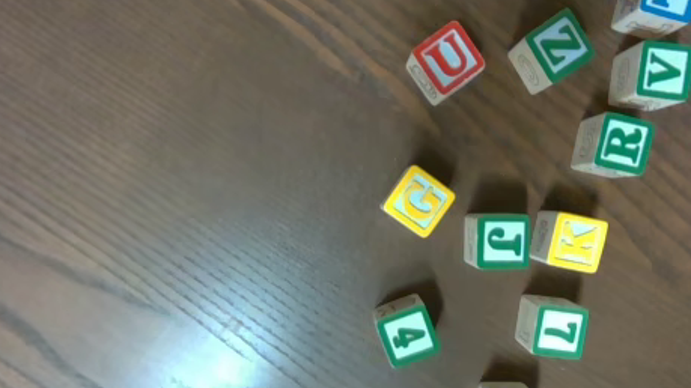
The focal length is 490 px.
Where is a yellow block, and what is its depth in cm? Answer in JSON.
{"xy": [417, 203], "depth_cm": 26.8}
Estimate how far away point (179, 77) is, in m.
0.286
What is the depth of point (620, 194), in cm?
30.1
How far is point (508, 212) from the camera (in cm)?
30.0
